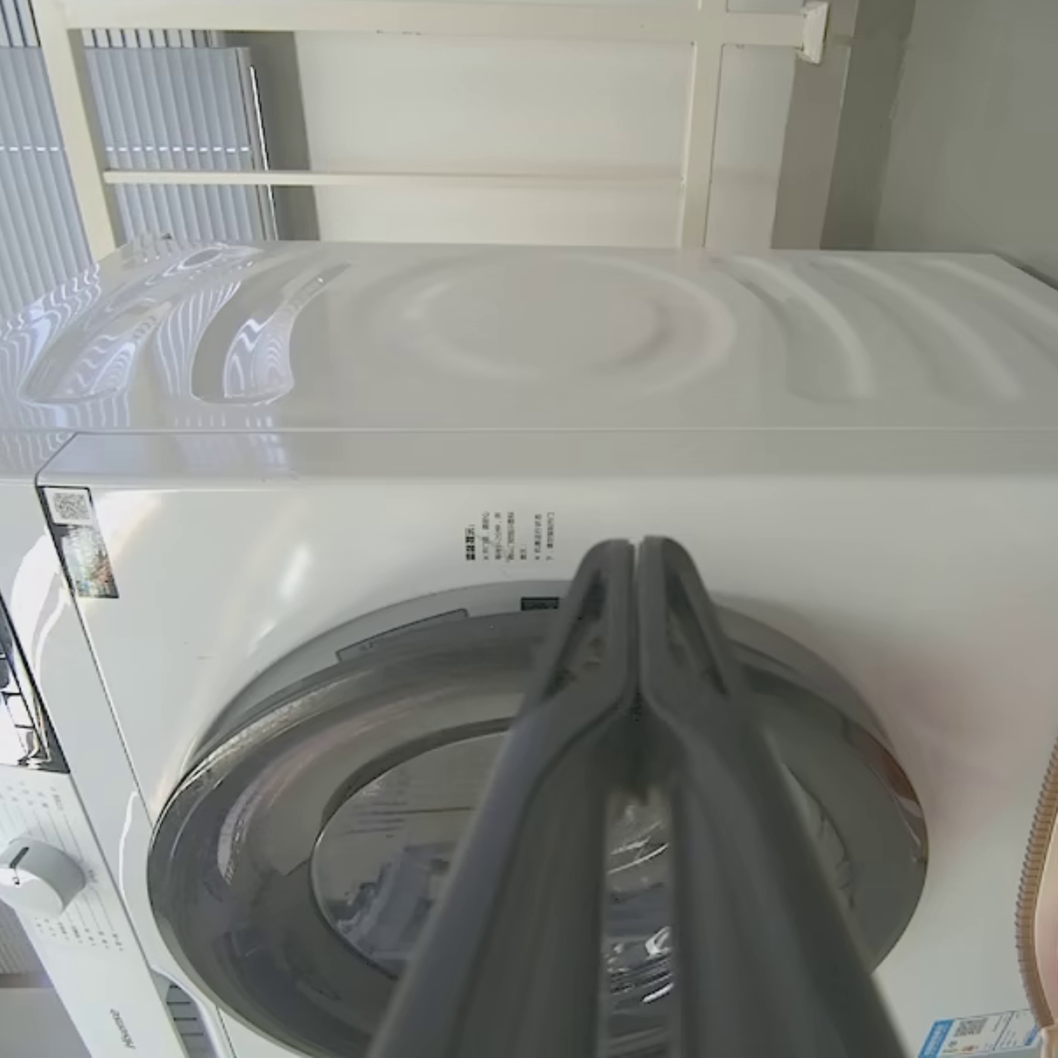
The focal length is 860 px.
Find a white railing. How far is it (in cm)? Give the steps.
Location: (707, 28)
Endpoints: (38, 26), (825, 12)
Size in the image = √((825 - 38)² + (26 - 12)²) = 787 px
Actual size ≈ 92.2 cm
Depth = focal length × actual size / size in the image = 860 × 92.2 / 787 = 100.8 cm
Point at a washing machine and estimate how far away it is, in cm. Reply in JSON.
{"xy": [216, 520], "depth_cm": 40.4}
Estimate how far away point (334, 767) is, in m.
0.451
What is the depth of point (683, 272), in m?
0.668
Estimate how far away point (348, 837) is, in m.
0.508
